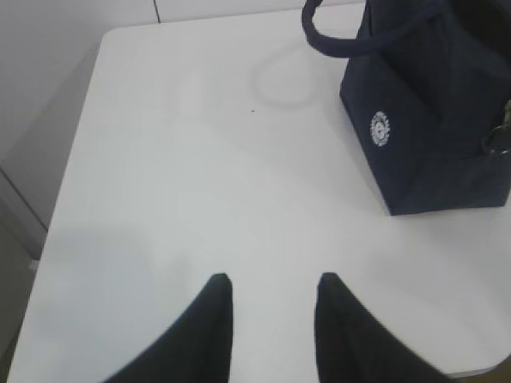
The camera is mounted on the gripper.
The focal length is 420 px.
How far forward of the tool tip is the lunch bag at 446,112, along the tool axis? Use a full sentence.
Only counting the approach direction, the lunch bag at 446,112 is forward of the fingertip plane by 6.4 in.

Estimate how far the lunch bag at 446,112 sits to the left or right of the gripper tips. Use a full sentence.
The left/right displacement of the lunch bag at 446,112 relative to the tool tip is 4.2 in to the right.

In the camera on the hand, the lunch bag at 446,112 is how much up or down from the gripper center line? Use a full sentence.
The gripper's vertical error to the lunch bag at 446,112, expressed in its own frame, is 1.1 in up.

